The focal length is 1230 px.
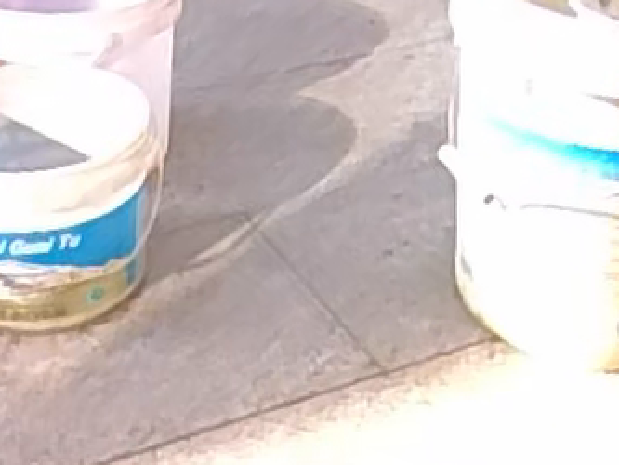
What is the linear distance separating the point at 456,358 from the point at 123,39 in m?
0.48

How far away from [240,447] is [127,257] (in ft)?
0.74

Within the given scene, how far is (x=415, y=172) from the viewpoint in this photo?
146.2 centimetres

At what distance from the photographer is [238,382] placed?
1.14 metres

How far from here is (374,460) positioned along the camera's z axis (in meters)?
1.05

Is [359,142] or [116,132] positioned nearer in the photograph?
[116,132]

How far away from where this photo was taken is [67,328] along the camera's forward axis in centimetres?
118.7

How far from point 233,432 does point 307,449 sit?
68 mm

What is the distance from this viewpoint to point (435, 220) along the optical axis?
1.39m

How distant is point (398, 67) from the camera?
173.7 centimetres

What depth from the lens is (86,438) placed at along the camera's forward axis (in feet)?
3.48

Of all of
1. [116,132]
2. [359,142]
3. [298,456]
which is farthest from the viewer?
[359,142]

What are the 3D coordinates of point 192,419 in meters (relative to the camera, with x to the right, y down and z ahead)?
(-0.102, 0.162, 1.088)

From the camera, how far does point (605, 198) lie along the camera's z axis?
1056 millimetres

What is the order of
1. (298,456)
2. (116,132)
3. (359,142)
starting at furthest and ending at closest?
(359,142)
(116,132)
(298,456)

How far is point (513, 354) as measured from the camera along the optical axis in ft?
3.89

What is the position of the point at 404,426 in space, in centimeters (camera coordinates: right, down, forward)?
(8.3, 16.9, 109.2)

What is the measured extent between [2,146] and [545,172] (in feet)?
1.87

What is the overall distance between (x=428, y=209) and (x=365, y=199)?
0.241ft

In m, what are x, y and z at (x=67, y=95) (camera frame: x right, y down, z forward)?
(-0.252, -0.143, 1.279)

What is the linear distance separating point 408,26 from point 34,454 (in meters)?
1.03

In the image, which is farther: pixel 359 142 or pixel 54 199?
pixel 359 142
